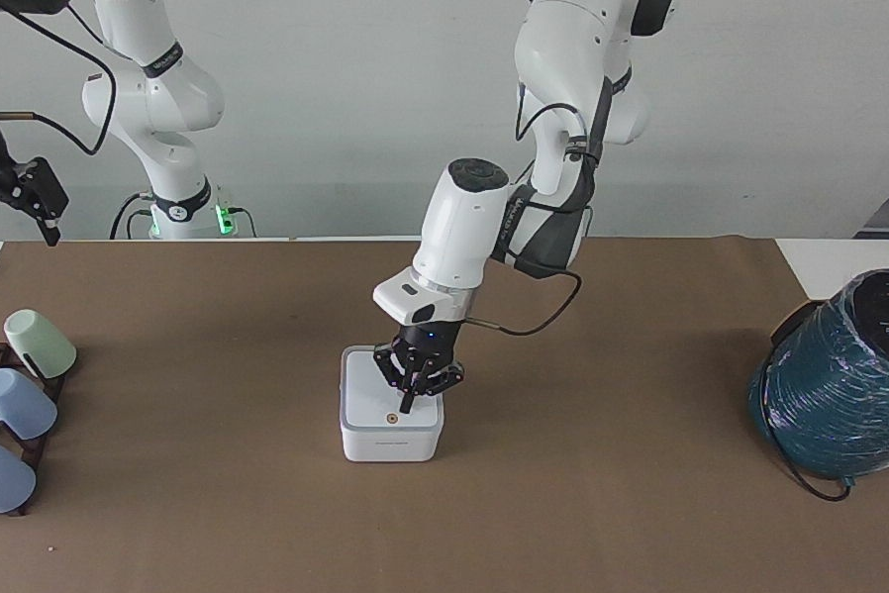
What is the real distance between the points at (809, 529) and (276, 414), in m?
0.832
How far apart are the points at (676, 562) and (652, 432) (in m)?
0.211
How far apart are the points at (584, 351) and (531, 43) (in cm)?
53.8
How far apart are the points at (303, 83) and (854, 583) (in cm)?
156.9
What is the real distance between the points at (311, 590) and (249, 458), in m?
0.227
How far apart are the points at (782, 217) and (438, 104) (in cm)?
132.9
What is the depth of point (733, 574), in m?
0.864
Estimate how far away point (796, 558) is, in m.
0.881
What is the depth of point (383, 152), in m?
1.826
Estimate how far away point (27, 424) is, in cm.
92.3
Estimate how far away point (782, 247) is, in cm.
125.3
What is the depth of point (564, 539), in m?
0.888
